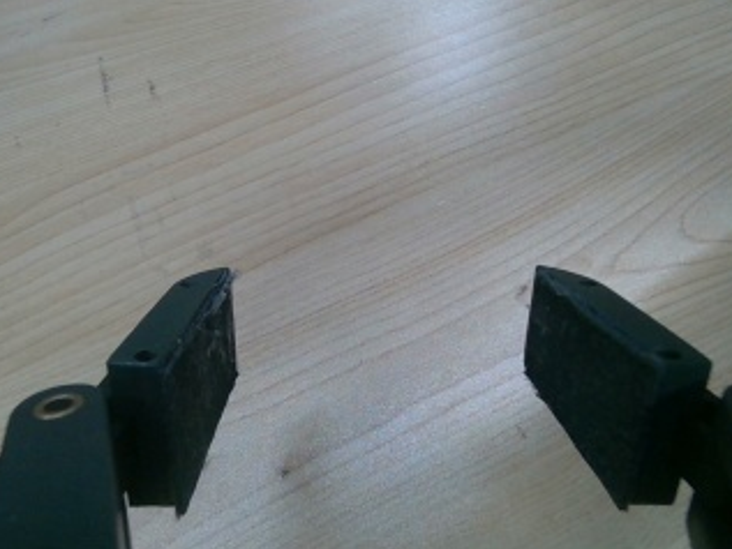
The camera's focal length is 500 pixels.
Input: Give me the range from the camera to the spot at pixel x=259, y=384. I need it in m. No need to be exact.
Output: 0.15 m
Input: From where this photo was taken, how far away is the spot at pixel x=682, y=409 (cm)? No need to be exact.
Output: 7 cm
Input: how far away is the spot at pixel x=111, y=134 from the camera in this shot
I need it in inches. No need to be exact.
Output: 8 in
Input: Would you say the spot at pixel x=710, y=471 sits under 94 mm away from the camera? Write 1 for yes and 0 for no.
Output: 1
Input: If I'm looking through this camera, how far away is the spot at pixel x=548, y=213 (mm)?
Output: 177 mm
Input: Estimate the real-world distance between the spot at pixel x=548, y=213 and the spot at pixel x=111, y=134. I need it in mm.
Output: 181 mm
